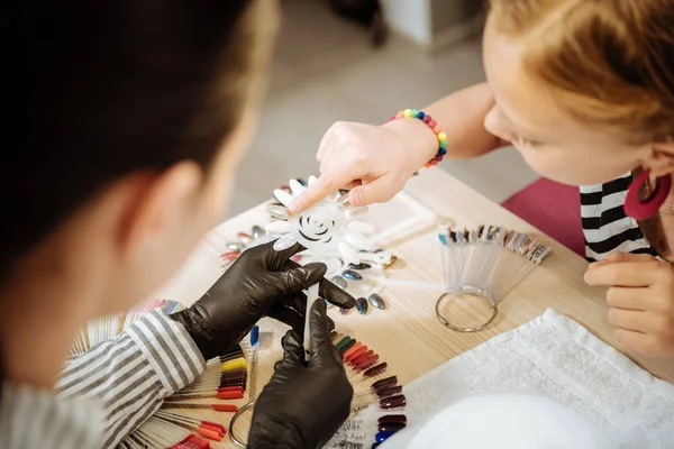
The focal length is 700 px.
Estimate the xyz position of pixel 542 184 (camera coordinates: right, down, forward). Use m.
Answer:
(0.36, -0.07, 1.24)

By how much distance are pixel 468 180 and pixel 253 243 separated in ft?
3.86

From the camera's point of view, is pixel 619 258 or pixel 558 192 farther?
pixel 558 192

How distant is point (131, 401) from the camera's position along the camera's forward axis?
0.74 metres

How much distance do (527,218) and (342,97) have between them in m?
1.35

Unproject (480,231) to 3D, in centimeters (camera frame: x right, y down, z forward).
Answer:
(19, 1, 95)

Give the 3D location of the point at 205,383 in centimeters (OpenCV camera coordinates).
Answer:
(-15, 18, 80)

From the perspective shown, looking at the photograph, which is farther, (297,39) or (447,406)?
(297,39)

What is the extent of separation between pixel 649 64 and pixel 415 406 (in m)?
0.41

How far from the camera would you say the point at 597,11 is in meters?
0.55

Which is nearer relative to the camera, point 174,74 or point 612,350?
point 174,74

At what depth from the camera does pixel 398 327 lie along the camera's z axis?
84 cm

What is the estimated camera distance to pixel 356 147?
92 centimetres

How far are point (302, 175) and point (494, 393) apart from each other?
148cm

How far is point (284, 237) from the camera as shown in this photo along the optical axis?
859mm

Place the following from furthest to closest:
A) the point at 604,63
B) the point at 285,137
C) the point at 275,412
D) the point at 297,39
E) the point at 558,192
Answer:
the point at 297,39 → the point at 285,137 → the point at 558,192 → the point at 275,412 → the point at 604,63

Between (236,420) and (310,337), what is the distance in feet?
0.39

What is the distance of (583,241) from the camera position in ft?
3.69

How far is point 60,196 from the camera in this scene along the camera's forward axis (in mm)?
367

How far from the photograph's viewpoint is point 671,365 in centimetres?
76

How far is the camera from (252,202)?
80.6 inches

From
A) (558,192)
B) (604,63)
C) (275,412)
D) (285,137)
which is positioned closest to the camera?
(604,63)

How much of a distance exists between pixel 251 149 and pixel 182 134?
1846mm
